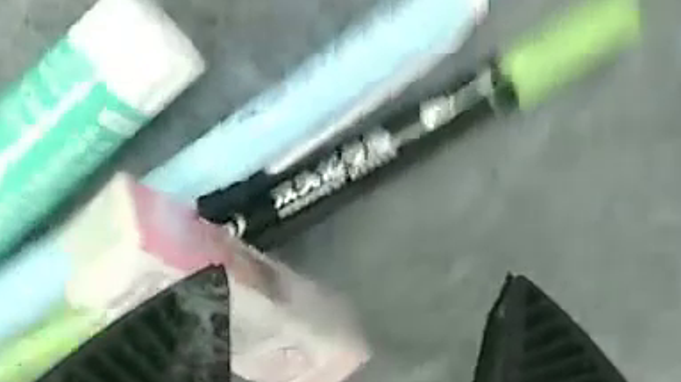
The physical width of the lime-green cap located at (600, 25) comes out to 0.4 in.
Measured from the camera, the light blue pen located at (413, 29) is 5.6 in away.
